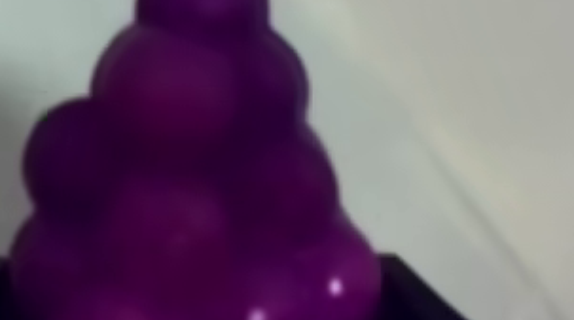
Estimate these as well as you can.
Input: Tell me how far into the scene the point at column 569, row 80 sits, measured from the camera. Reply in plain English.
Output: 49 cm from the camera.
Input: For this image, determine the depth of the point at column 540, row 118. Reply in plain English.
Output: Somewhere near 52 cm.
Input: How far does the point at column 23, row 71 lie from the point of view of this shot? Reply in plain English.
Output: Somewhere near 41 cm.
